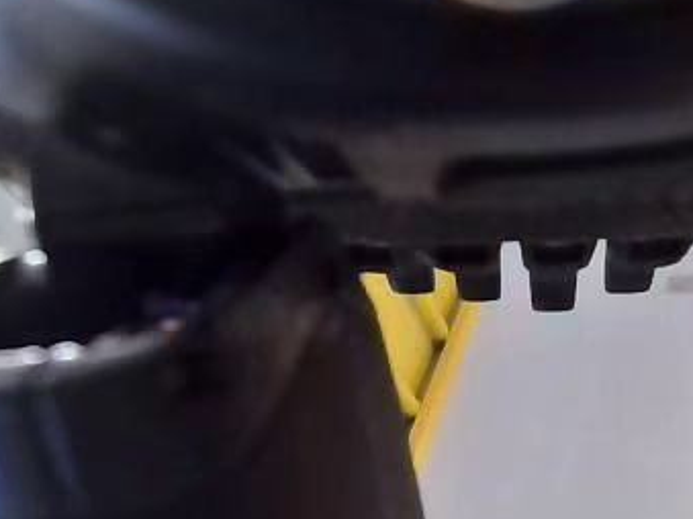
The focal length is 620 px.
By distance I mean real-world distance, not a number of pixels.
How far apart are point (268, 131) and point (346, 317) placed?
2.0cm

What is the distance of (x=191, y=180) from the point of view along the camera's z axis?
0.066 meters

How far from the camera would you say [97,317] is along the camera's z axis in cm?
6.1

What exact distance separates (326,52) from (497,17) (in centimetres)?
1.7

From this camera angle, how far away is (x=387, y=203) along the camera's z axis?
0.063 m

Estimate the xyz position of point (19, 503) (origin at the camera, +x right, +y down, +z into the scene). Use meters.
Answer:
(-0.023, 0.018, 0.047)

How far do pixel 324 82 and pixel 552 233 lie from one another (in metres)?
0.028

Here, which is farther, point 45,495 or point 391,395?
point 391,395

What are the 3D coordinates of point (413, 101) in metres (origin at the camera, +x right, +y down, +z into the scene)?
(0.007, -0.015, 0.062)

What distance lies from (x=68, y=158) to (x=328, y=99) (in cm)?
2.5

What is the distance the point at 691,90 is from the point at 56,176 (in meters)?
0.058

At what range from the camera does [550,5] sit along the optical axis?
0.190 feet

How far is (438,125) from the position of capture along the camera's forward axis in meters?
0.061

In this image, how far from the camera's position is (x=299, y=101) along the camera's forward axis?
0.215ft

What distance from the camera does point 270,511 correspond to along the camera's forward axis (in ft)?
0.169

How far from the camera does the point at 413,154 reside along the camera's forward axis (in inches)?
2.45

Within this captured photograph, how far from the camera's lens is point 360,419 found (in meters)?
0.061

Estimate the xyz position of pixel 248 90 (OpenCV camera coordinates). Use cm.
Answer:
(-0.9, -1.6, 6.7)
